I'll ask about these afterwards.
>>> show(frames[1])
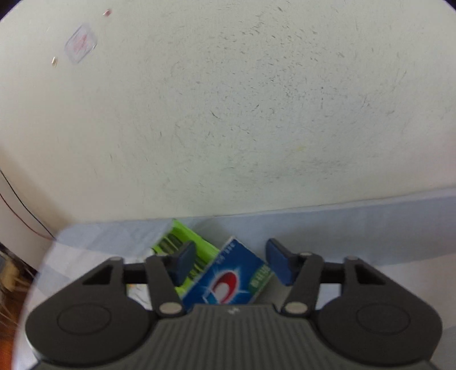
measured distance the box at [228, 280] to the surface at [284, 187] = 94 mm.
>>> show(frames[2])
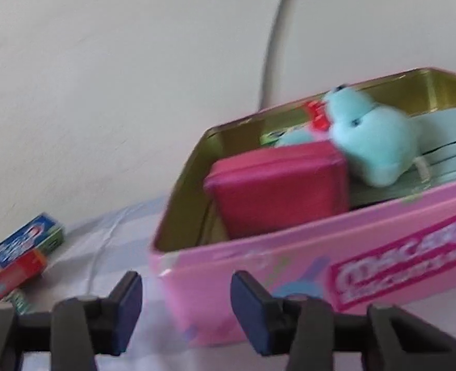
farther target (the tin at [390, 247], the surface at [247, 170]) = The surface at [247, 170].
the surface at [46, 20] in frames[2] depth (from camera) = 429 mm.
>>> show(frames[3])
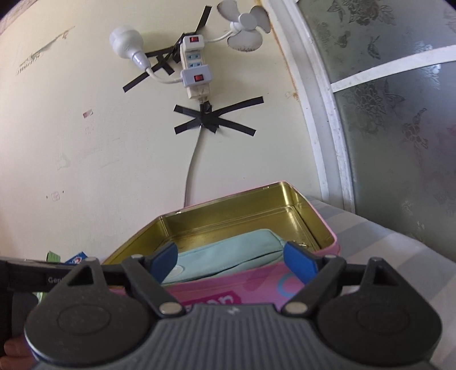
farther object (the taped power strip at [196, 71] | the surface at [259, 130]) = The surface at [259, 130].
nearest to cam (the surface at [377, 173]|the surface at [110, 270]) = The surface at [110, 270].
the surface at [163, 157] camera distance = 495 mm.
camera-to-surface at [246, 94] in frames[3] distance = 493 mm.
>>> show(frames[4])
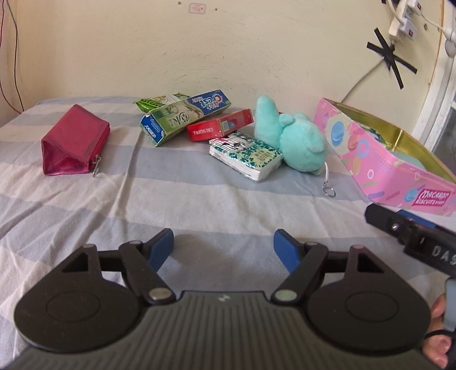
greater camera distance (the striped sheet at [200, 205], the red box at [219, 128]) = The red box.
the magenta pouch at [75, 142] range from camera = 198 mm.
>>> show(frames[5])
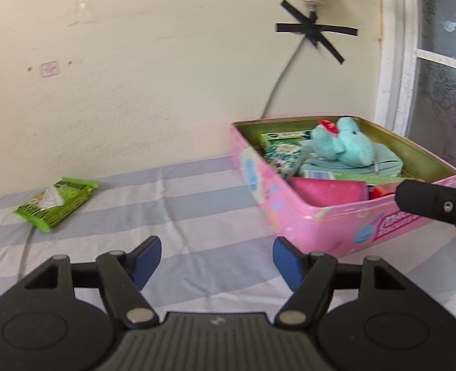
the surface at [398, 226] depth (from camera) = 262 mm.
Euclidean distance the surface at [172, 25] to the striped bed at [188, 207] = 298 mm.
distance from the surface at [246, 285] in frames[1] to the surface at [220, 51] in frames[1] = 148 mm.
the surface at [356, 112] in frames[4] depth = 450 mm.
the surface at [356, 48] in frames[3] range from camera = 292 mm.
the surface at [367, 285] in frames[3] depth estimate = 62 mm.
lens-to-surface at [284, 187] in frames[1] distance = 182 mm.
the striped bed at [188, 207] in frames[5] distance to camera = 348 mm.
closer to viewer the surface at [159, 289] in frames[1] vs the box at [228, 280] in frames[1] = The surface at [159, 289] in frames[1].
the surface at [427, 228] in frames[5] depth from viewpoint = 279 mm.
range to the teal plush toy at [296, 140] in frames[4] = 227 mm.
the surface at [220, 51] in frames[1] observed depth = 105 mm.
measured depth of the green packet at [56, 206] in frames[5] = 309 mm.
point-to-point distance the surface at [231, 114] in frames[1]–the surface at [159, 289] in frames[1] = 117 mm.
